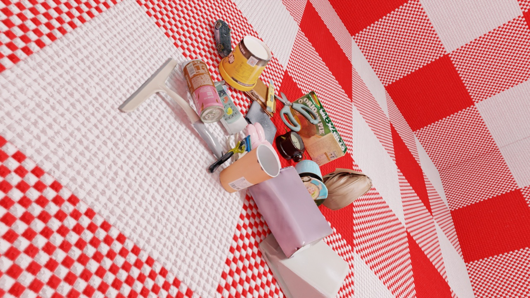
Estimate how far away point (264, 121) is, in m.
1.099
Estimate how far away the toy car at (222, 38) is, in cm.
112.1
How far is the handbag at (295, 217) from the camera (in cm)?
91.0
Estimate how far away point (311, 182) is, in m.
1.040
